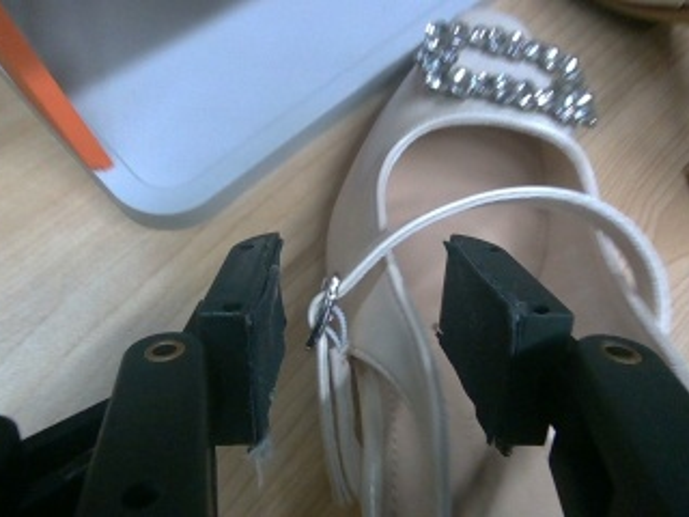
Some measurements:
(1) camera to point (153,330) distance pls
[cm] A rough figure will do. Don't use digits.
Solution: Fourteen centimetres.
(2) Tell me the distance from the viewpoint to point (41,334). [cm] A rough figure will do. Don't use digits.
Solution: Fourteen centimetres.
(3) Of the two, point (9,350) and point (188,362), which one is farther back?
Solution: Point (9,350).
(4) Is it more than 25 centimetres from the camera to point (186,138)?
Solution: No.
(5) whats closer to the camera point (240,149) or point (153,360)
Solution: Point (153,360).
